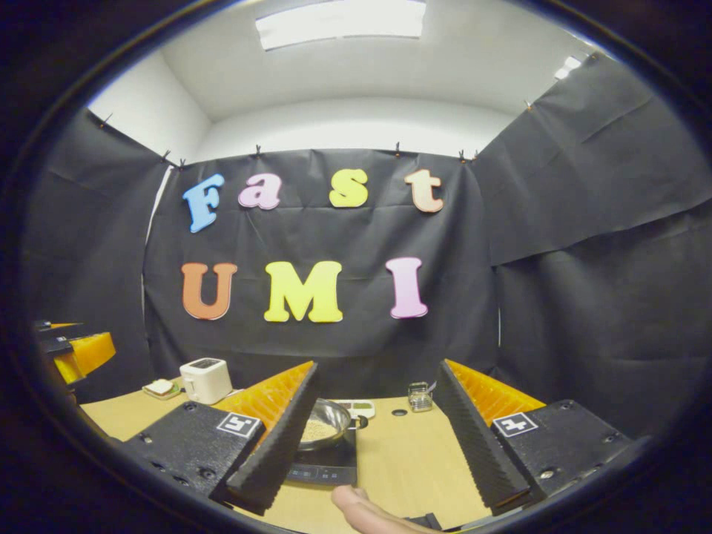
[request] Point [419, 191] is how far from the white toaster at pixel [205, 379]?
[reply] ~1.400 meters
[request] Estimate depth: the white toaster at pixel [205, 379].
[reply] Estimated at 0.647 meters.
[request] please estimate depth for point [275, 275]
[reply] It's 1.096 meters away.
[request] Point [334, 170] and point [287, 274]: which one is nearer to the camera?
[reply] Looks like point [287, 274].
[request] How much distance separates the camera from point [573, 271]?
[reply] Somewhere near 0.539 meters.
